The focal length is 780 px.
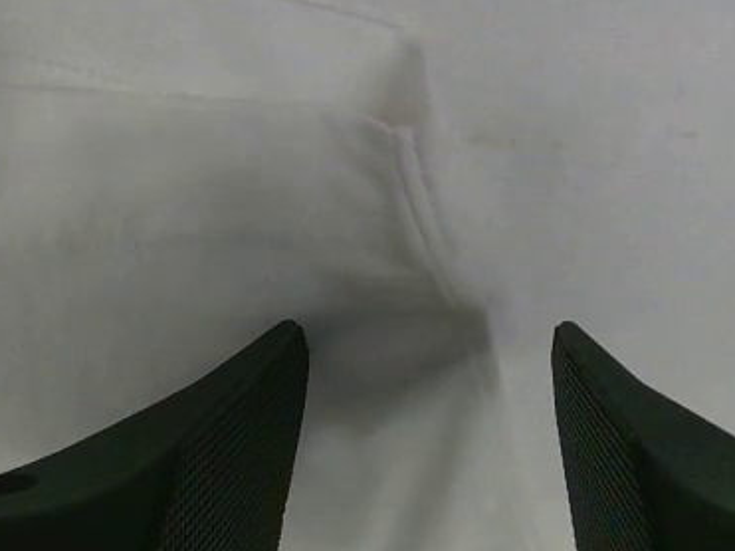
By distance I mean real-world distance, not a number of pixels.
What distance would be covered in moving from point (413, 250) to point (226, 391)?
2.22 inches

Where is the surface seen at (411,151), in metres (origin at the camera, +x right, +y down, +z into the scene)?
(0.008, -0.023, 0.146)

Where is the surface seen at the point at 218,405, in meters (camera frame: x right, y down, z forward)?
(-0.019, 0.017, 0.104)

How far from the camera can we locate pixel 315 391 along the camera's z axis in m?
0.160

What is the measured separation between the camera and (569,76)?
147mm

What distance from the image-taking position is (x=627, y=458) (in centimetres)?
8.2

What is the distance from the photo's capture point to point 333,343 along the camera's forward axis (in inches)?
6.18

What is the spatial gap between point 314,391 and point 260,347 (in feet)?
0.102

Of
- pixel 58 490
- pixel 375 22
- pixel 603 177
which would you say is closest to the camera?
pixel 58 490

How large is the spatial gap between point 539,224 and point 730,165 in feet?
0.155

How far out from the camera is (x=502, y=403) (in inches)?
6.78

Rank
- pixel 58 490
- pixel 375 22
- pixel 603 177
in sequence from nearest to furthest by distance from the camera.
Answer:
pixel 58 490
pixel 375 22
pixel 603 177

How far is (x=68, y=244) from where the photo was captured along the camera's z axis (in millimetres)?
139

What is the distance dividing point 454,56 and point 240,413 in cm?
7.5

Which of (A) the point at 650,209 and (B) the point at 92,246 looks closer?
(B) the point at 92,246

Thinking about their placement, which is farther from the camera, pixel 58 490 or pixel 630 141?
pixel 630 141

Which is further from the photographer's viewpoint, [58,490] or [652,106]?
[652,106]

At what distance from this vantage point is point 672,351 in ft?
0.587

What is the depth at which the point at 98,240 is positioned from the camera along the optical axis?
14.0 centimetres

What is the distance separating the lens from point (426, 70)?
0.463 ft

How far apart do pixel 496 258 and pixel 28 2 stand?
9.4 centimetres

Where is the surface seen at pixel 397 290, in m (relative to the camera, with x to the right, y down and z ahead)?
(0.006, 0.003, 0.156)

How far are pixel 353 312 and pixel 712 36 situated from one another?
0.305ft
